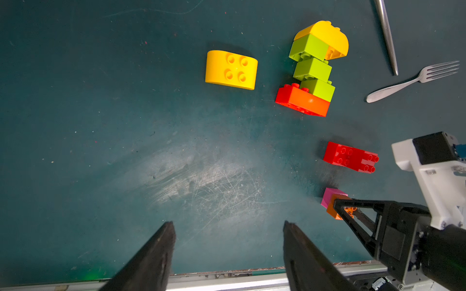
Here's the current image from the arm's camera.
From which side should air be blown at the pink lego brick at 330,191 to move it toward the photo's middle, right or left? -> Right
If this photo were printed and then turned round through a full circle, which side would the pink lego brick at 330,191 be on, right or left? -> Right
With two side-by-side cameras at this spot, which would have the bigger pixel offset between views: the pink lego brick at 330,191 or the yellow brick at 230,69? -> The yellow brick
